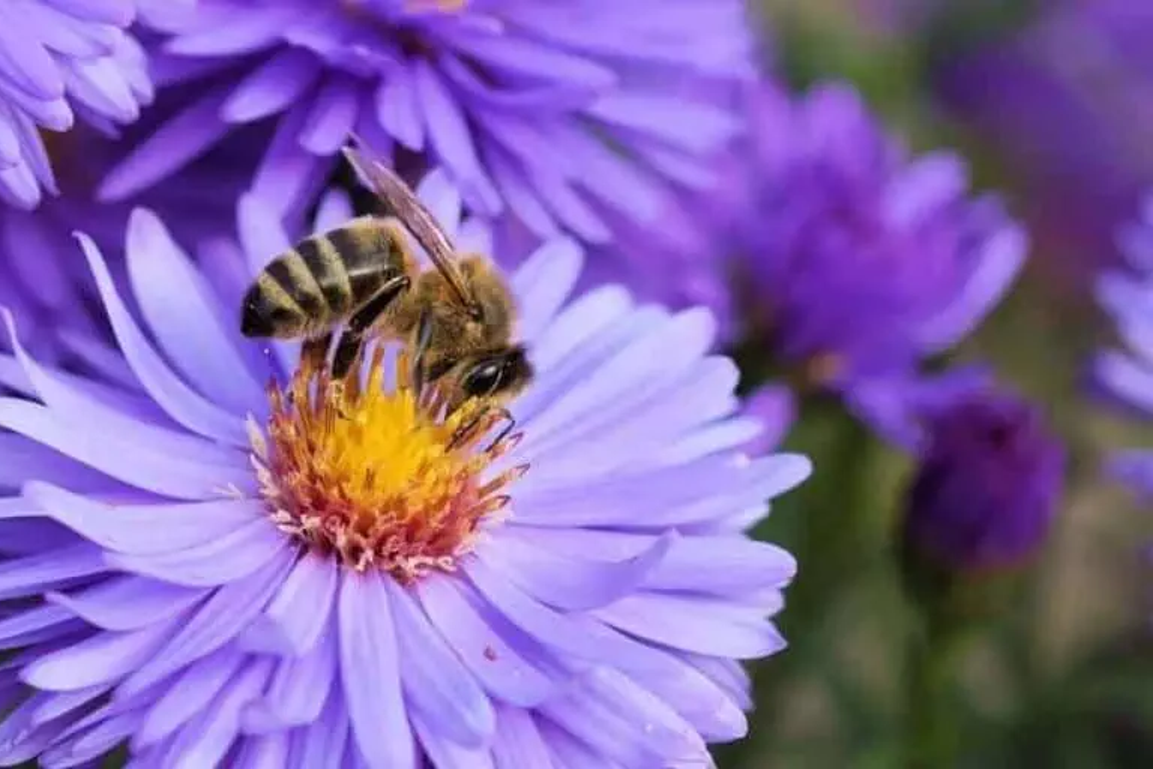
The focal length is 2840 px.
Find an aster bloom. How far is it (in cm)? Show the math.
Pixel: (857, 247)
Edges: (760, 89), (922, 385)
Span in pixels = √((922 - 760)² + (385 - 89)²) = 337 px
Actual span ≈ 2.0 cm
Depth = focal length × actual span / span in pixels = 2840 × 2.0 / 337 = 16.9 cm
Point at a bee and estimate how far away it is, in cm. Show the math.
Pixel: (394, 298)
Edges: (279, 254), (532, 368)
Span in pixels = √((532 - 279)² + (368 - 254)²) = 277 px
Actual span ≈ 1.2 cm
Depth = focal length × actual span / span in pixels = 2840 × 1.2 / 277 = 12.3 cm
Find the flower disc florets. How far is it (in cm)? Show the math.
Pixel: (380, 467)
Edges: (254, 431), (503, 505)
Span in pixels = √((503 - 254)² + (505 - 431)²) = 260 px
Actual span ≈ 1.2 cm
Depth = focal length × actual span / span in pixels = 2840 × 1.2 / 260 = 13.1 cm
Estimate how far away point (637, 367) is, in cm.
12.9
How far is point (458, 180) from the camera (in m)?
0.13
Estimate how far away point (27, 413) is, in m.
0.12
